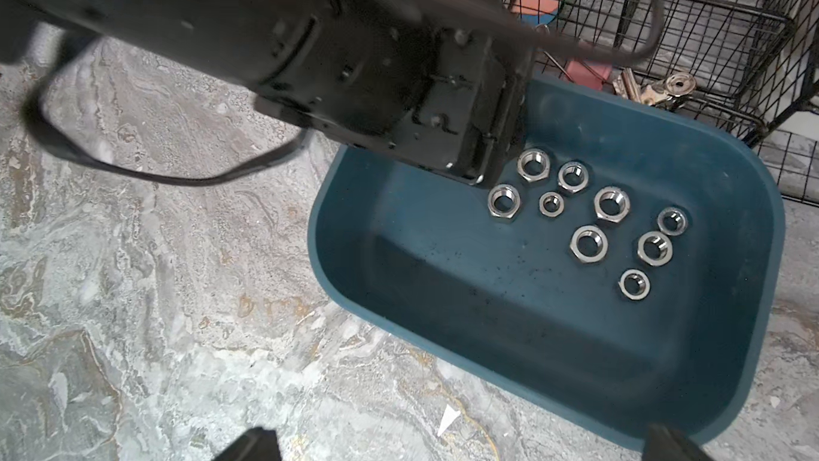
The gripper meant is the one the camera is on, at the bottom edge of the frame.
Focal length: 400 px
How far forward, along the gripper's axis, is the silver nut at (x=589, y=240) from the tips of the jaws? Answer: 7.2 inches.
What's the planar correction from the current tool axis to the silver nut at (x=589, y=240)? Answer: 3.3 inches right, then 1.9 inches down.
